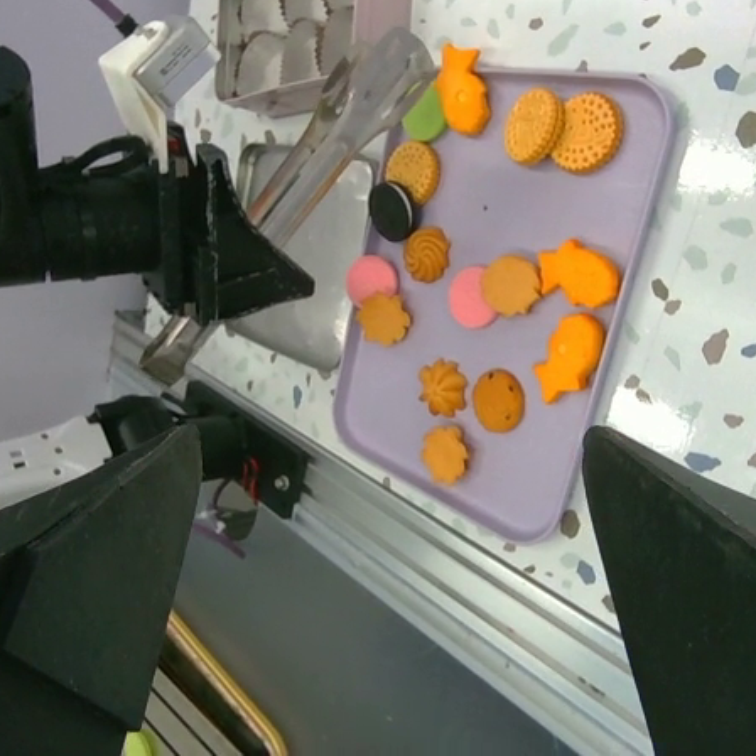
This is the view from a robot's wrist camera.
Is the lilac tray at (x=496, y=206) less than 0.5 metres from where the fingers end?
Yep.

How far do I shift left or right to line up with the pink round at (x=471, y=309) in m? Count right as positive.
0.05

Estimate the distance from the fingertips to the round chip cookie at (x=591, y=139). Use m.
0.32

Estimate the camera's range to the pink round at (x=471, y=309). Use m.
0.47

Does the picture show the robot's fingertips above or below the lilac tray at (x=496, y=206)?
Below.

